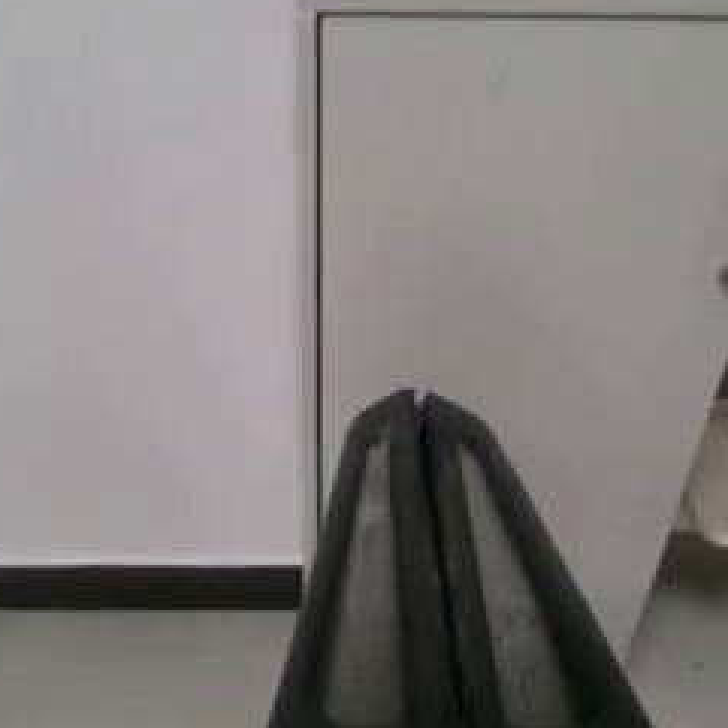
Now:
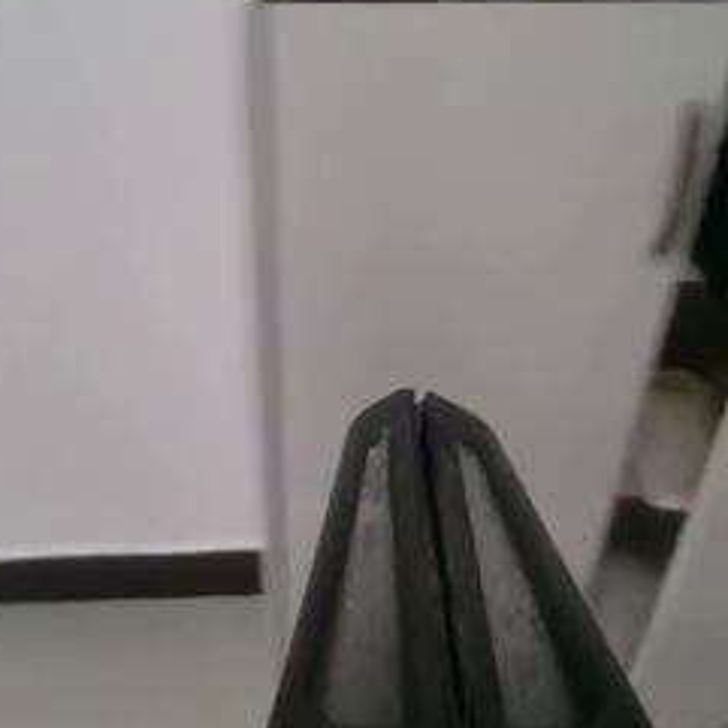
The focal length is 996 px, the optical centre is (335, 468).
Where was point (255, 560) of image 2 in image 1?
[298, 575]
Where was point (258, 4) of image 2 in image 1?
[317, 17]
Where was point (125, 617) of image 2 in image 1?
[162, 628]
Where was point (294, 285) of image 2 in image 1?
[344, 306]
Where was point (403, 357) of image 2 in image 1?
[450, 375]
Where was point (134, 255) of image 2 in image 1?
[183, 265]
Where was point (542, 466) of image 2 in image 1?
[595, 498]
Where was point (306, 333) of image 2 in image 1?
[354, 356]
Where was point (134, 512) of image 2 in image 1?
[175, 522]
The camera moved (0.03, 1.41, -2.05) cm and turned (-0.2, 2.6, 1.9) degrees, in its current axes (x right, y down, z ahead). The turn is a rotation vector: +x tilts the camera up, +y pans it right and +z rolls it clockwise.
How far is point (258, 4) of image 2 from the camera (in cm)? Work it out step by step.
Same point in image 1: (317, 17)
Lens distortion: small
Without the rotation = (317, 17) rotated by (0.2, -2.6, -1.9) degrees = (257, 13)
Disparity in y = 13 - 4 = 9 px, too small to triangulate
Estimated depth ≈ 47.0 cm
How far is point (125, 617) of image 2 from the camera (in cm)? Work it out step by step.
Same point in image 1: (162, 628)
Lens distortion: small
Without the rotation = (162, 628) rotated by (0.2, -2.6, -1.9) degrees = (121, 632)
Disparity in y = 632 - 617 = 15 px
Pixels from centre = 632 - 468 = 164 px
Depth = (focal length × move down - pixels from centre × move ahead) / disparity = (996 × 1.41 - 164 × (-2.05)) / 15 = (1404.36 - (-336.2)) / 15 = 1740.56 / 15 = 116.0 cm
